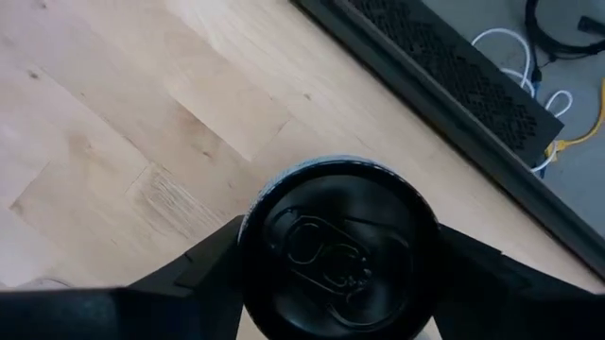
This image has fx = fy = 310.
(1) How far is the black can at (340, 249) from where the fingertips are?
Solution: 2.6 cm
